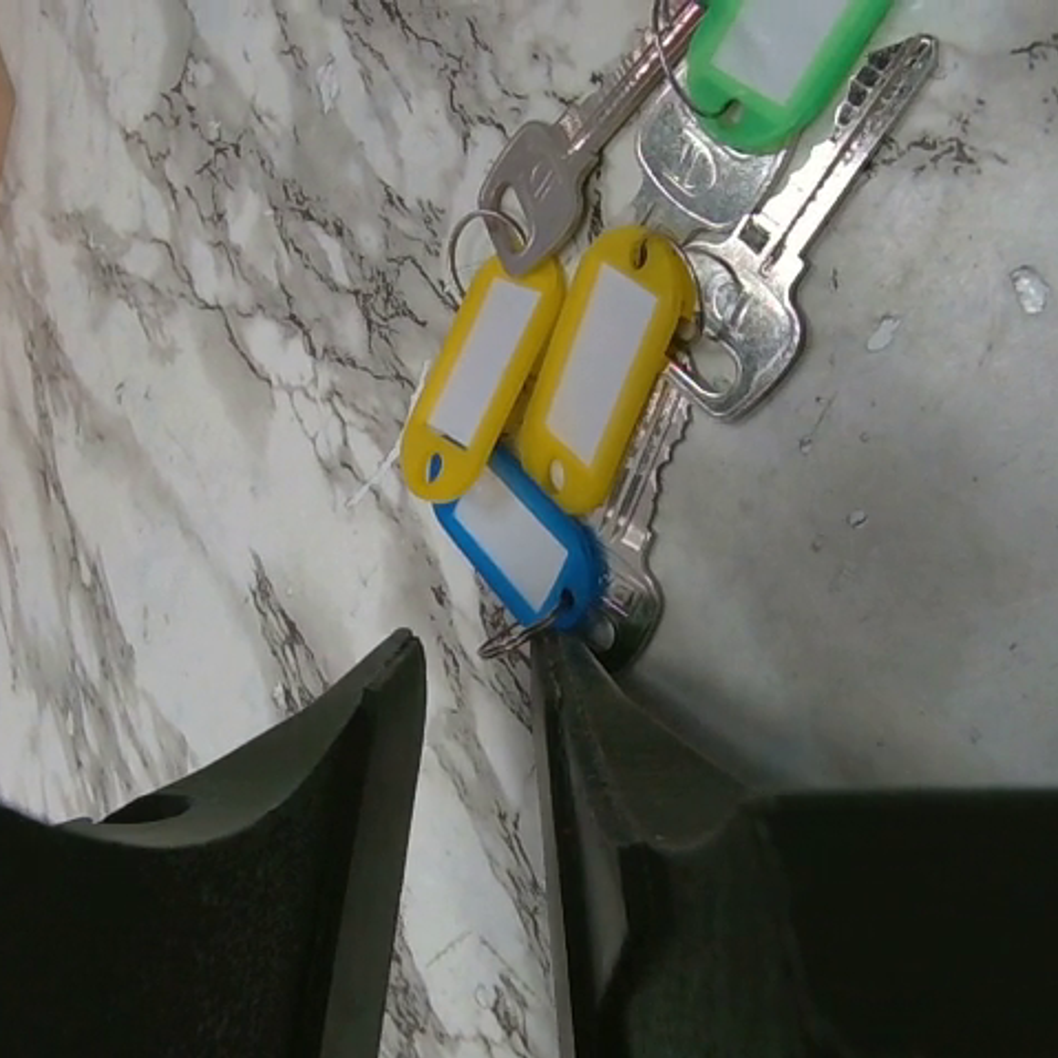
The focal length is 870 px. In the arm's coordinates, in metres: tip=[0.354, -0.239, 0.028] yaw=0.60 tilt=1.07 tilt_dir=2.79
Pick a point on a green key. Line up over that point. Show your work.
Green key: at (767, 60)
Going straight down, the gripper lands at: (523, 641)
Gap right in the picture ≈ 0.049 m
Gap up in the picture ≈ 0.084 m
Picture right, in the arm's axes = (cos(yaw), sin(yaw)) = (cos(0.60), sin(0.60)) = (0.825, 0.565)
Picture up, in the arm's axes = (-sin(yaw), cos(yaw)) = (-0.565, 0.825)
Move = gap right * picture right + gap up * picture up = 0.049 * (0.825, 0.565) + 0.084 * (-0.565, 0.825) = (-0.007, 0.097) m
New position = tip + move = (0.354, -0.239) + (-0.007, 0.097) = (0.347, -0.142) m
Length of the move = sqrt((-0.007)^2 + 0.097^2) = 0.097 m
Already lined up (within 0.02 m)? 0.097 >= 0.02, so no
